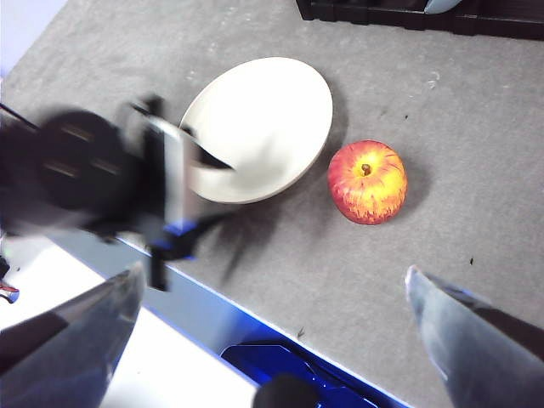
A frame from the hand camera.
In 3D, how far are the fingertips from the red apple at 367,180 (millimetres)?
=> 209 millimetres.
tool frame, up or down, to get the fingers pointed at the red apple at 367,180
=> Down.
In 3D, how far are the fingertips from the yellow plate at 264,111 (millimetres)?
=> 378 millimetres.
